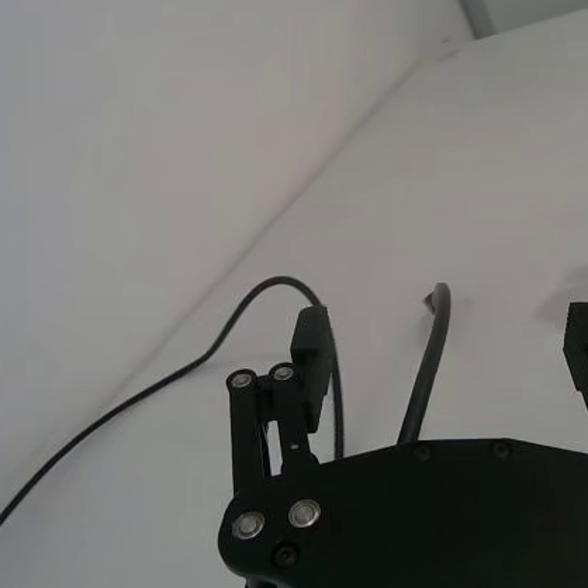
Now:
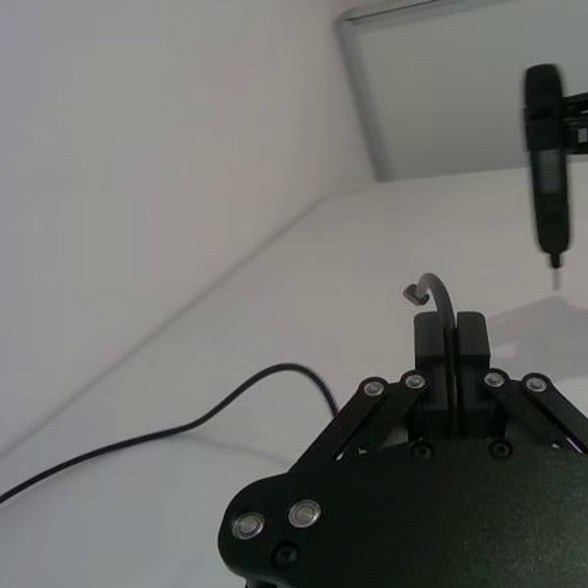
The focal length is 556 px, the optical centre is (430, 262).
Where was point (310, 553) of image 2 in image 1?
on the gripper
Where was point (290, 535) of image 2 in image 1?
on the gripper
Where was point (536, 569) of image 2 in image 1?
on the gripper
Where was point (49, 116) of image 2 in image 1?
out of view
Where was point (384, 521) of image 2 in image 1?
on the gripper
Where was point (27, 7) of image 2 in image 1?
out of view
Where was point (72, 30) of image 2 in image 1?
out of view
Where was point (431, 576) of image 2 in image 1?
on the gripper
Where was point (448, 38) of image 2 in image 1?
out of view
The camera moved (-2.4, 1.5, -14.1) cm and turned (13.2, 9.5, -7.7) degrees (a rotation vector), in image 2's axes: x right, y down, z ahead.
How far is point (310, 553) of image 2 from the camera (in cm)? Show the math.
Match in image 1: it moves with the camera, so can't triangulate
Depth: about 9.4 cm
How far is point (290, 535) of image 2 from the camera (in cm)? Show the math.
Match in image 1: it moves with the camera, so can't triangulate
Depth: about 9.8 cm
